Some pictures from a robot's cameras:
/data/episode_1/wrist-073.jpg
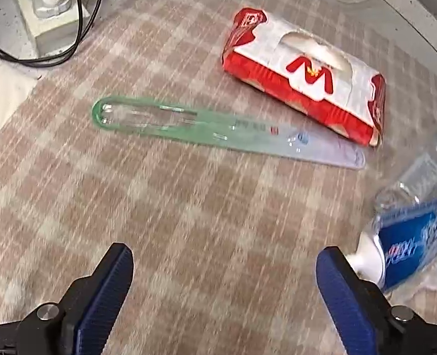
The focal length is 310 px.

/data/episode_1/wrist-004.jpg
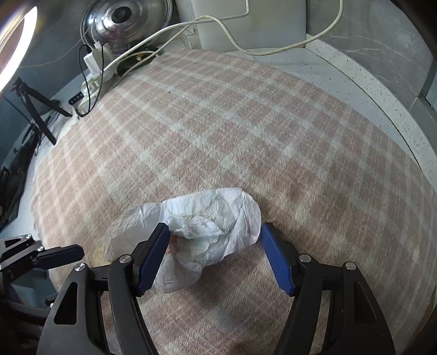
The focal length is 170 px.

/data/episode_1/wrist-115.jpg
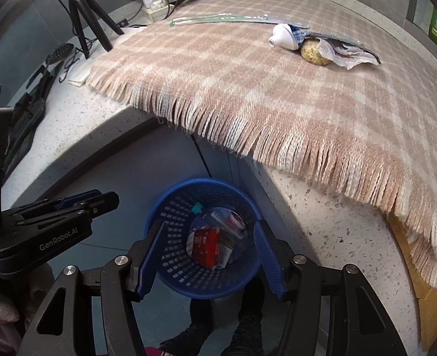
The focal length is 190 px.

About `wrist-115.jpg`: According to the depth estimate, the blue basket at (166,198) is 15 in from the camera.
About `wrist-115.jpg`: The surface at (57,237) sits 3 in from the camera.
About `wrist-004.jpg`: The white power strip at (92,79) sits 9 in from the camera.
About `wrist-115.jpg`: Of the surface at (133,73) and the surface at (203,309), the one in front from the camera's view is the surface at (133,73).
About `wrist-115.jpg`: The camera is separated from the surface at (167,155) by 12 in.
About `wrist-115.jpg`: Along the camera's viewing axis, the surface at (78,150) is 7 in out.
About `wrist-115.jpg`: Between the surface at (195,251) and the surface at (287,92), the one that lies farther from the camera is the surface at (195,251).
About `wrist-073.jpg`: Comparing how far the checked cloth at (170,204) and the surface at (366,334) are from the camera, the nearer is the surface at (366,334).
